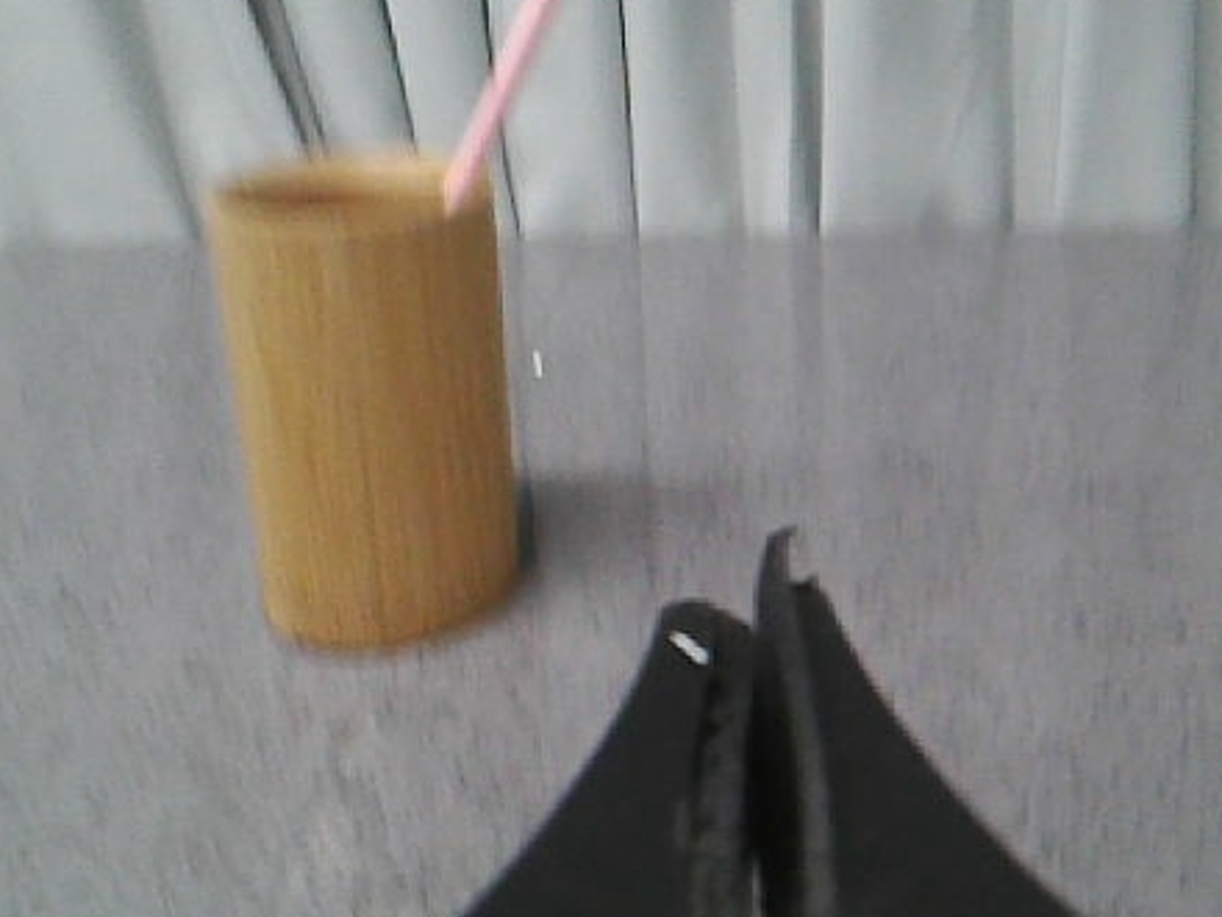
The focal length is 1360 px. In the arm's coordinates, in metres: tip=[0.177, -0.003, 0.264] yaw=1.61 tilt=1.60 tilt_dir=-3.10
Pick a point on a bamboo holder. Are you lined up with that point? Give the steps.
Bamboo holder: at (362, 290)
Spot straight below the gripper: below the image
Error right in the image ~ -0.106 m
Error up in the image ~ 0.254 m
Image right, in the arm's axes = (cos(yaw), sin(yaw)) = (cos(1.61), sin(1.61)) = (-0.039, 0.999)
Image up, in the arm's axes = (-sin(yaw), cos(yaw)) = (-0.999, -0.039)
Move = error right * image right + error up * image up = -0.106 * (-0.039, 0.999) + 0.254 * (-0.999, -0.039) = (-0.250, -0.116) m
Goal = tip + move = (0.177, -0.003) + (-0.250, -0.116) = (-0.073, -0.119) m
Distance to move = sqrt((-0.250)**2 + (-0.116)**2) = 0.276 m
Lined up (within 0.02 m)? 0.276 >= 0.02, so no
